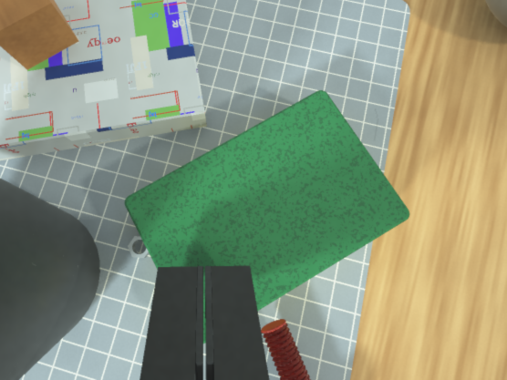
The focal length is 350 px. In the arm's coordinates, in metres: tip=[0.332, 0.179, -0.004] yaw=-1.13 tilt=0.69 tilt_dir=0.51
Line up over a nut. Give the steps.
Nut: pixel (133, 250)
Where the gripper would land if lowered vertically: (205, 278)
Error right in the image ≈ -0.036 m
Error up in the image ≈ 0.011 m
Image right, in the arm's axes = (cos(yaw), sin(yaw)) = (cos(-1.13), sin(-1.13)) = (0.427, -0.904)
Image up, in the arm's axes = (-sin(yaw), cos(yaw)) = (0.904, 0.427)
Move = error right × image right + error up × image up = -0.036 × (0.427, -0.904) + 0.011 × (0.904, 0.427) = (-0.005, 0.037) m
New position = tip + move = (0.332, 0.179) + (-0.005, 0.037) = (0.327, 0.216) m
Distance to move = √((-0.005)² + 0.037²) = 0.037 m
Lined up before moving (within 0.02 m)? 0.037 ≥ 0.02, so no
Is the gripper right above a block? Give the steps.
Block: pixel (20, 13)
Where the gripper would land if lowered vertically: (205, 278)
Error right in the image ≈ -0.074 m
Error up in the image ≈ 0.107 m
Image right, in the arm's axes = (cos(yaw), sin(yaw)) = (cos(-1.13), sin(-1.13)) = (0.427, -0.904)
Image up, in the arm's axes = (-sin(yaw), cos(yaw)) = (0.904, 0.427)
Move = error right × image right + error up × image up = -0.074 × (0.427, -0.904) + 0.107 × (0.904, 0.427) = (0.065, 0.113) m
New position = tip + move = (0.332, 0.179) + (0.065, 0.113) = (0.397, 0.292) m
Distance to move = √(0.065² + 0.113²) = 0.130 m
Lined up (within 0.02 m)? 0.130 ≥ 0.02, so no
